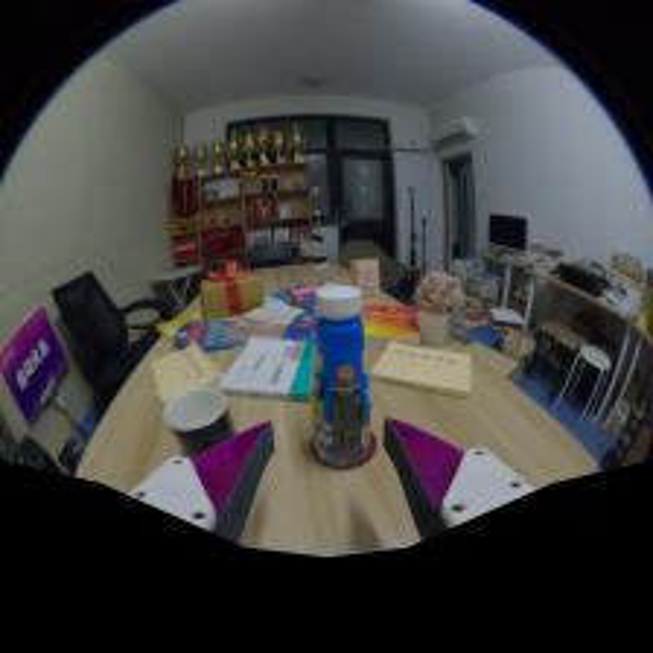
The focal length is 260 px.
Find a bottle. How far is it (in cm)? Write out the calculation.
Position in the image: (342, 383)
Endpoints: (316, 377), (365, 377)
Apparent size = 365 − 316 = 49 px
Actual size ≈ 4.7 cm
Depth = focal length × actual size / apparent size = 260 × 4.7 / 49 = 24.9 cm
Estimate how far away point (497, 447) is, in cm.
26.3
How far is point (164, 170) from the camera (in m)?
2.14
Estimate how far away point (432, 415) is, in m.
0.36
